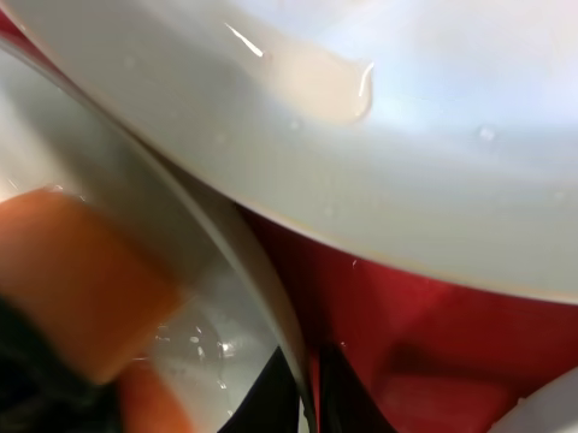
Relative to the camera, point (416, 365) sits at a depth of 3 inches.
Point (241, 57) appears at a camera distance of 3 inches.
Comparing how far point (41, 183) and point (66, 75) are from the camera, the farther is point (41, 183).
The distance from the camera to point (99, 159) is 4 inches.
